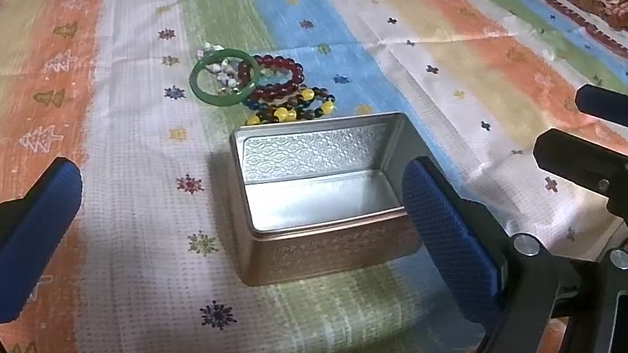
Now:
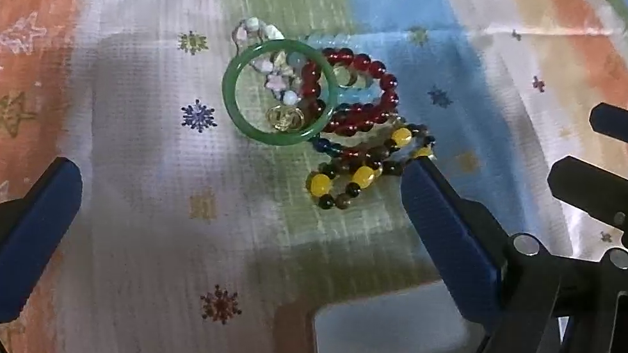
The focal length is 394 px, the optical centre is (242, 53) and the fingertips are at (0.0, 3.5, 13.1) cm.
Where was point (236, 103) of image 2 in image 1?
[198, 87]
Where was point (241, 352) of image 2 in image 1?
[204, 211]
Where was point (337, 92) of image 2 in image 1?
[263, 78]
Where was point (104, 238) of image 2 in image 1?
[115, 150]
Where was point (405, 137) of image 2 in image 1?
[309, 93]
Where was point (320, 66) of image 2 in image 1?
[250, 65]
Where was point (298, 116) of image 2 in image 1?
[238, 92]
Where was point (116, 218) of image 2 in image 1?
[123, 141]
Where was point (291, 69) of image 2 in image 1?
[232, 68]
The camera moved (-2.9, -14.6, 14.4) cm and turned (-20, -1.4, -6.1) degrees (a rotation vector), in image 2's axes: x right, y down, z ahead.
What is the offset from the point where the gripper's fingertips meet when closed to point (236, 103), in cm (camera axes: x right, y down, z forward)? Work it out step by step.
Same point in image 1: (198, 87)
Lens distortion: small
Without the rotation = (198, 87) rotated by (20, 1.4, 6.1) degrees = (211, -57)
Disparity in y = -57 − 103 = -160 px
Pixels from centre = -57 − 53 = -110 px
Depth = (focal length × move down − pixels from centre × move ahead) / disparity = (394 × (-14.6) − (-110) × 14.4) / (-160) = (-5752.4 − (-1584)) / (-160) = -4168.4 / (-160) = 26.1 cm
Right of the camera = (x − centre x) × depth / focal length = (236 − 242) × 26.1 / 394 = -0.4 cm
Down from the camera = (y − centre y) × depth / focal length = (103 − 53) × 26.1 / 394 = 3.3 cm
Offset = (right, down, depth) − fingertips = (-0.4, 3.3, 26.1) − (0.0, 3.5, 13.1) = (-0.4, -0.2, 13.0) cm
Between the fingers? no
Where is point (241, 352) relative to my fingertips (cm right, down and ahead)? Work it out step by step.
Same point in image 1: (204, 211)
Lens distortion: too large to triangulate
Depth by eye ≈ 16.7 cm
Right of the camera ≈ 0.0 cm
Down from the camera ≈ 16.1 cm
Offset = (right, down, depth) − fingertips = (0.0, 16.1, 16.7) − (0.0, 3.5, 13.1) = (0.0, 12.6, 3.6) cm
Between the fingers? no
